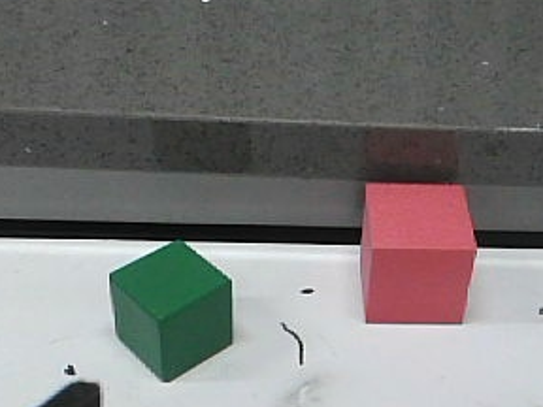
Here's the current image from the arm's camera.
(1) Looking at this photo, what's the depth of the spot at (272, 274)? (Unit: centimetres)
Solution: 57.6 cm
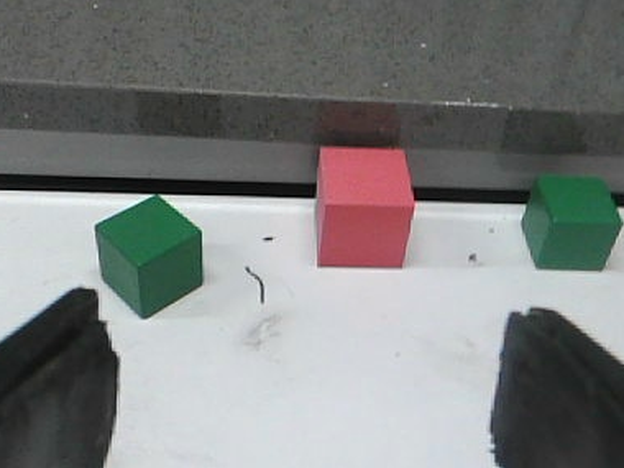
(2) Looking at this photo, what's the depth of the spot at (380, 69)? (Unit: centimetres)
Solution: 56.7 cm
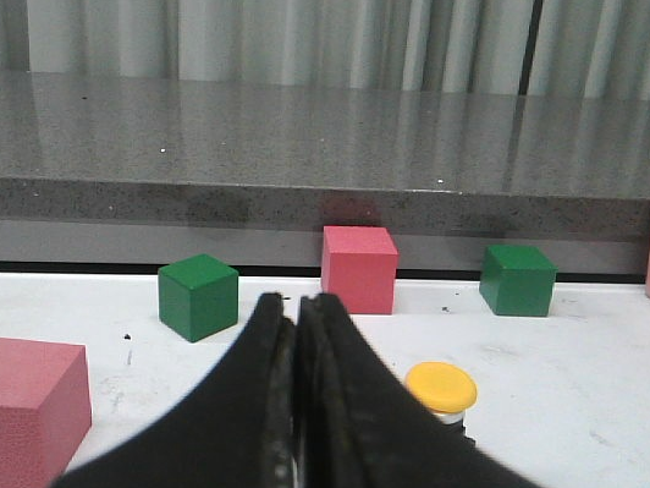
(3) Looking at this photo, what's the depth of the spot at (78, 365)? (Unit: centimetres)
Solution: 36.0 cm
